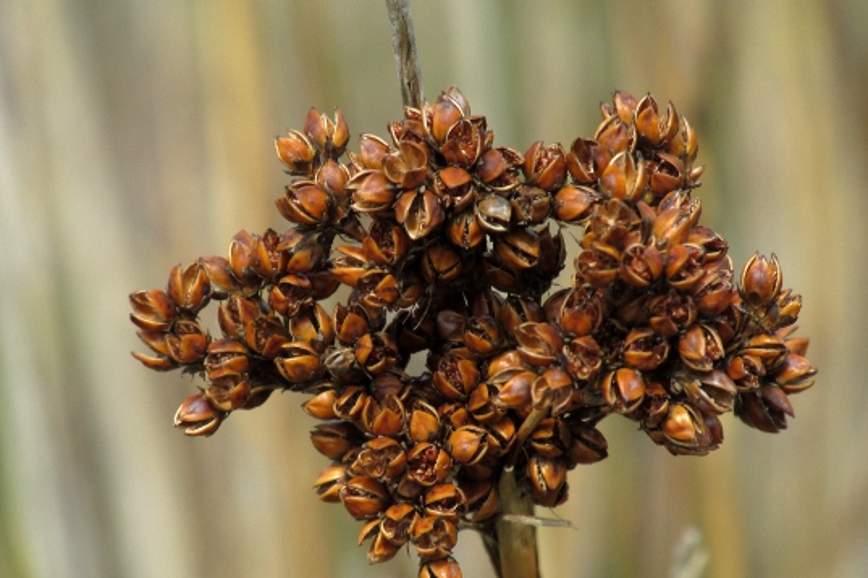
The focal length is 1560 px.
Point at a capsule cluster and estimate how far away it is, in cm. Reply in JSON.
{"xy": [480, 315], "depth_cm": 11.5}
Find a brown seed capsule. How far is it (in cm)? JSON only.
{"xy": [765, 409], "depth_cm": 11.9}
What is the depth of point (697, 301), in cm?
11.0
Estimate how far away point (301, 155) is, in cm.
12.1
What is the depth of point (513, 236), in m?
0.113
